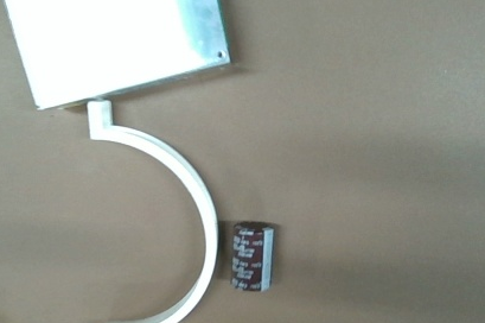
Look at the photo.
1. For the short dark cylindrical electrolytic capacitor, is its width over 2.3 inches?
No
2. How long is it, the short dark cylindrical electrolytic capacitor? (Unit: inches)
The span of the short dark cylindrical electrolytic capacitor along its longest direction is 2.0 inches.
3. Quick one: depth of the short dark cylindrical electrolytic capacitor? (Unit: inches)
The range from the camera to the short dark cylindrical electrolytic capacitor is 12.9 inches.
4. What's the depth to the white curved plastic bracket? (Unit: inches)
The distance from the camera to the white curved plastic bracket comes out to 12.9 inches.
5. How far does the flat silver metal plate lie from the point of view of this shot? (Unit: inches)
The image puts the flat silver metal plate at a depth of 11.1 inches.
